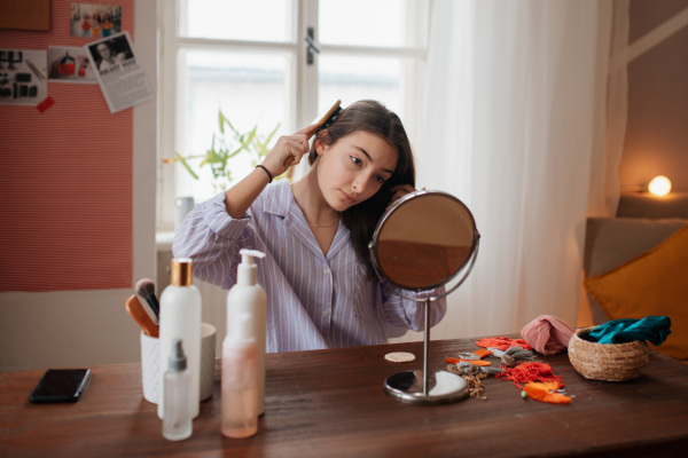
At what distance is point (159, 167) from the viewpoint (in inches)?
101

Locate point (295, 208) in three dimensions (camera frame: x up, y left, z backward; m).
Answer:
(0.05, 0.12, -1.51)

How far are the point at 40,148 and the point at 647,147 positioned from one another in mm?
2437

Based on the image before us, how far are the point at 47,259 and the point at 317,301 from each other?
44.6 inches

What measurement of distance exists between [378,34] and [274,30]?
0.46 metres

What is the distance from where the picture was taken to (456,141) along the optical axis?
2457 mm

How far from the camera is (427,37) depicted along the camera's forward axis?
9.03 ft

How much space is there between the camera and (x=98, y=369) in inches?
43.9

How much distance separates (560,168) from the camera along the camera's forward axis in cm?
250

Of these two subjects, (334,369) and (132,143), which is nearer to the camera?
(334,369)

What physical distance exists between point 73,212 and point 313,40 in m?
1.19

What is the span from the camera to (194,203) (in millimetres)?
2414

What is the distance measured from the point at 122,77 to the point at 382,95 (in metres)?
1.17

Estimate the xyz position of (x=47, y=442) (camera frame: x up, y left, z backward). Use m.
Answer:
(-0.28, 0.39, -0.82)

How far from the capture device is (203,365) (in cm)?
96

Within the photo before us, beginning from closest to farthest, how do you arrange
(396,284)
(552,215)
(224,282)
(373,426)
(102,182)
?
(373,426) < (396,284) < (224,282) < (102,182) < (552,215)

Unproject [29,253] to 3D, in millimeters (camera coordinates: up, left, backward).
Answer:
(-83, 1062, -2102)

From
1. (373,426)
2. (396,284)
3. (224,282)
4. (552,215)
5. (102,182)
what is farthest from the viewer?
(552,215)

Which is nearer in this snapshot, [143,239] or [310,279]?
[310,279]

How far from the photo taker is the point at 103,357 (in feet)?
7.13

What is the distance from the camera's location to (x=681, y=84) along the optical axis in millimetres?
2691

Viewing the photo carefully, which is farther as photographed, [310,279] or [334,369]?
[310,279]

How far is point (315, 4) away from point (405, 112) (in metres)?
0.61
